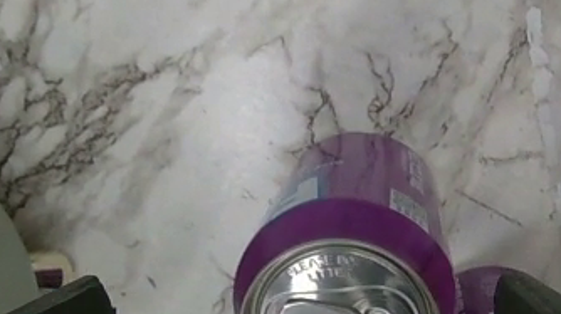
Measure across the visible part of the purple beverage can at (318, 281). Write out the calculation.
Real size ≈ 5.9 cm
Endpoints: (234, 299), (447, 255)
Size in the image = √((447 - 234)² + (299 - 255)²) = 217 px
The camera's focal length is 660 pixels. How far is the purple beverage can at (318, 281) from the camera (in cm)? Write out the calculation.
Distance from the camera = focal length × real size / size in the image = 660 × 5.9 / 217 = 17.9 cm
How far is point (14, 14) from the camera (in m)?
0.274
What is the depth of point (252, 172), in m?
0.286
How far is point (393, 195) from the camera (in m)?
0.192
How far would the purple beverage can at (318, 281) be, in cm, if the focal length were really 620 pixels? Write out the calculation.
Distance from the camera = focal length × real size / size in the image = 620 × 5.9 / 217 = 16.9 cm
